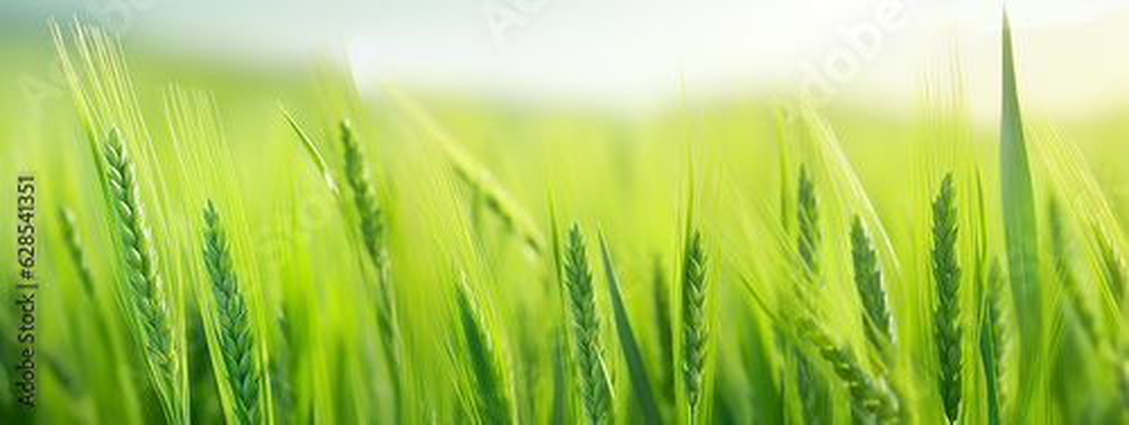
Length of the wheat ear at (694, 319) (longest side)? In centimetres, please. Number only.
8
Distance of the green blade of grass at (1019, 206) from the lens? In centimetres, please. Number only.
53
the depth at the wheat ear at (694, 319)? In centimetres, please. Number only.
52
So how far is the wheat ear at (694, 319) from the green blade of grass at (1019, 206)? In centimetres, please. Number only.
16
